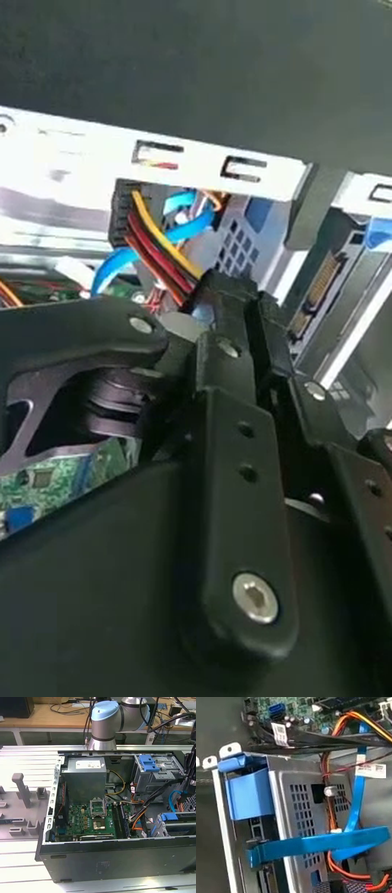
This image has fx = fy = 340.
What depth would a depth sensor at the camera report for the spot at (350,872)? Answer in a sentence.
The range from the camera to the spot at (350,872) is 29.2 cm.
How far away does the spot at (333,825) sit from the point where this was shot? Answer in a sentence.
The camera is separated from the spot at (333,825) by 27.2 cm.
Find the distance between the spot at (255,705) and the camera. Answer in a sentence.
From the viewpoint of this photo, the spot at (255,705) is 37.3 cm away.
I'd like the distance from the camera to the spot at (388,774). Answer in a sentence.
The z-distance from the camera to the spot at (388,774) is 32.6 cm.
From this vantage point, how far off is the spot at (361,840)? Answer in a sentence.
The estimated depth of the spot at (361,840) from the camera is 16.7 cm.
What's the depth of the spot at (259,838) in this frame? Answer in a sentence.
From where the picture was taken, the spot at (259,838) is about 21.3 cm away.
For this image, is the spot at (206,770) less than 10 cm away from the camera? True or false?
false
